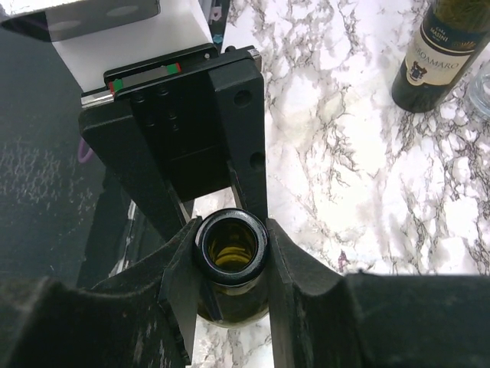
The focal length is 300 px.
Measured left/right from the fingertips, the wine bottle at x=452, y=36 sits 0.225 m to the right.
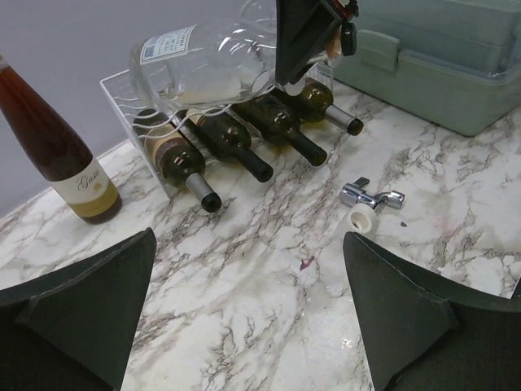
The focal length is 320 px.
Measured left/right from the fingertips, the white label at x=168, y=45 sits 0.098 m to the left.
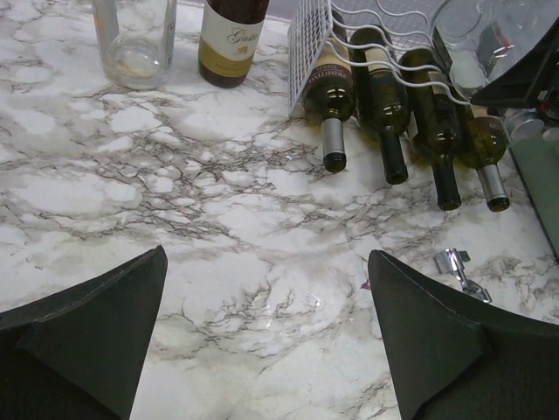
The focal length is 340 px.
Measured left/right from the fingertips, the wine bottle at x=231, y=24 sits 0.053 m to the left.
